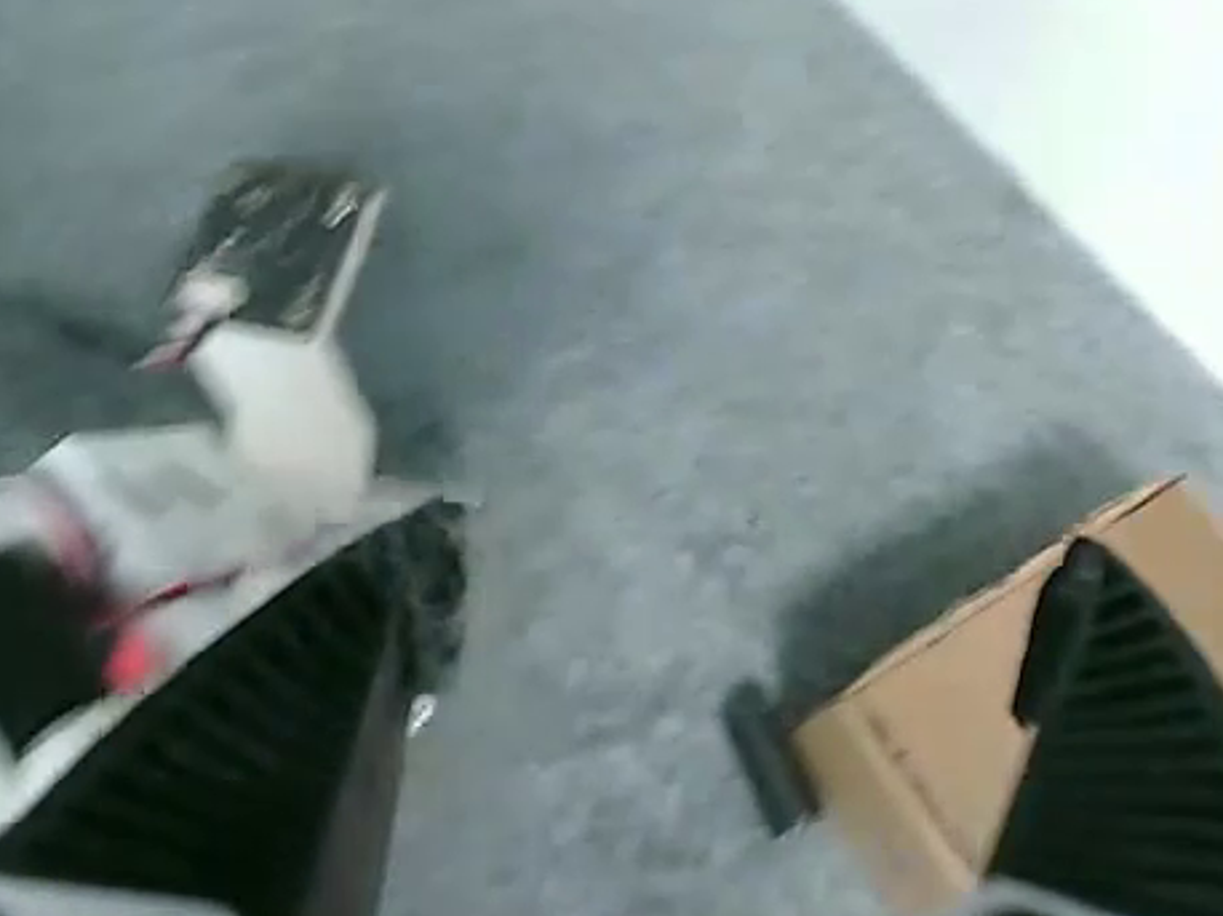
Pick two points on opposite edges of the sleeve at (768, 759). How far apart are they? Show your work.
True size: about 4.5 cm
Edge pixels: (736, 684), (796, 823)
Size in pixels = sqrt((796 - 736)^2 + (823 - 684)^2) = 151 px
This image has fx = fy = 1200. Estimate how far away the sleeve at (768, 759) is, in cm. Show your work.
Distance = focal length * true size / size in pixels = 1200 * 4.5 / 151 = 35.8 cm
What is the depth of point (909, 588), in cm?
41.1
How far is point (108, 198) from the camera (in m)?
0.436
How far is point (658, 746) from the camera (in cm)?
36.8
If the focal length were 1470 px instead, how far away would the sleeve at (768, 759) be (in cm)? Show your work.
Distance = focal length * true size / size in pixels = 1470 * 4.5 / 151 = 43.8 cm
